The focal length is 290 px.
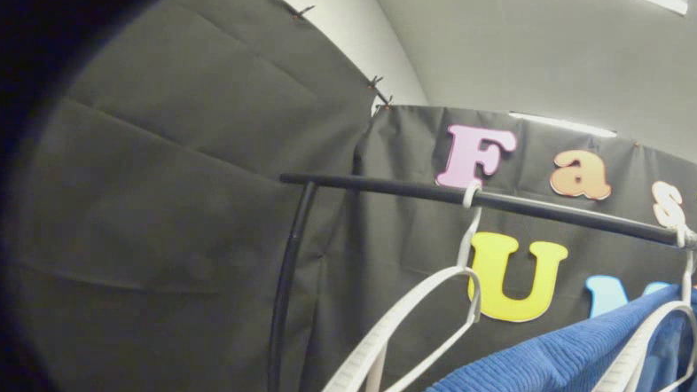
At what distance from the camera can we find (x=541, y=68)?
1563 mm

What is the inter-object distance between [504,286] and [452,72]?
1984 millimetres

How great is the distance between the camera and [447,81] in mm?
2124

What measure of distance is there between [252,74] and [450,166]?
79.2 centimetres

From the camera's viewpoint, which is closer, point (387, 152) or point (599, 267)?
point (599, 267)

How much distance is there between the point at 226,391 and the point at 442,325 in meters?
0.759

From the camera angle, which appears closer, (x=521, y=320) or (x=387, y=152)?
(x=521, y=320)

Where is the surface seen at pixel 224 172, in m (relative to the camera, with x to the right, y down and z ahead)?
(-0.355, -0.090, 0.753)

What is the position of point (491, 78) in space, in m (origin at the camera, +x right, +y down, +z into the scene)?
(1.033, -1.146, 1.905)

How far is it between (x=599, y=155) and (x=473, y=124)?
1.760 ft

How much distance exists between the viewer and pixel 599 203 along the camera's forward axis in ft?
2.334

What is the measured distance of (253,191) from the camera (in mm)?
818

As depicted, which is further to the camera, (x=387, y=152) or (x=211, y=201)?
(x=387, y=152)

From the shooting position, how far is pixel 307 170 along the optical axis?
0.978 m

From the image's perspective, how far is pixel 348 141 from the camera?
1.140 metres

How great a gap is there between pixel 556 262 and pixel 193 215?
42.82 inches

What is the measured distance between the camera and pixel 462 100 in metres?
2.270

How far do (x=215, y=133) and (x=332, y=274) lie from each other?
646 mm

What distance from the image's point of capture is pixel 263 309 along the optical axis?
79.1 centimetres

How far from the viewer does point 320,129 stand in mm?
1030

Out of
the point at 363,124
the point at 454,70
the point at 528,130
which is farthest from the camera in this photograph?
the point at 454,70

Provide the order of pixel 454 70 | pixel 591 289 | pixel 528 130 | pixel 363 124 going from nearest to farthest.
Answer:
pixel 591 289
pixel 528 130
pixel 363 124
pixel 454 70

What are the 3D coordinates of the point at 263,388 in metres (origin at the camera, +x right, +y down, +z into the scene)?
(-0.344, 0.675, 0.713)
